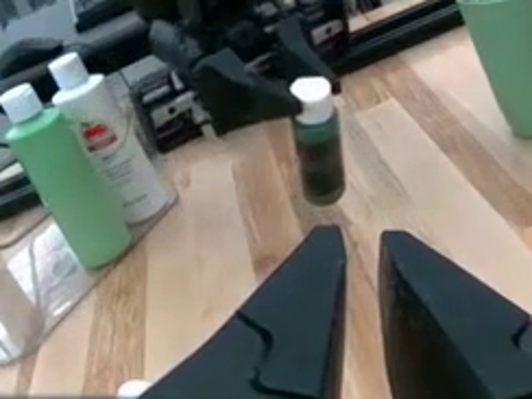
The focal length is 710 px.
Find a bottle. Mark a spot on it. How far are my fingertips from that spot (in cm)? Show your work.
Where the fingertips would meet: pixel (369, 259), depth ≈ 10.9 cm
Bottle: pixel (81, 201), depth ≈ 59.5 cm
Ahead = object depth − fingertip depth = 59.5 − 10.9 = 48.6 cm
Right of the fingertips ≈ -19.5 cm
Down from the fingertips ≈ 3.5 cm
Distance = √(ahead² + right² + down²) = √(48.6² + (-19.5)² + 3.5²) = 52.5 cm
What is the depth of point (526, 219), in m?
0.47
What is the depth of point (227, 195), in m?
0.65
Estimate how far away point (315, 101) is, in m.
0.46
